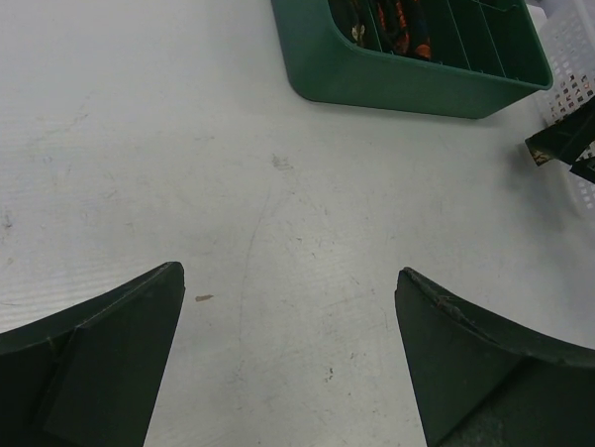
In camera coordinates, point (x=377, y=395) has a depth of 30.9 cm.
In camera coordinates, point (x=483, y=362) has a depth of 7.5 cm.
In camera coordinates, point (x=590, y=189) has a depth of 52.1 cm.
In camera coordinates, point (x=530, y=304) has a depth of 43.3 cm.
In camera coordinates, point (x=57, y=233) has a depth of 24.0 cm.
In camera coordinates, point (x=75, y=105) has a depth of 26.8 cm.
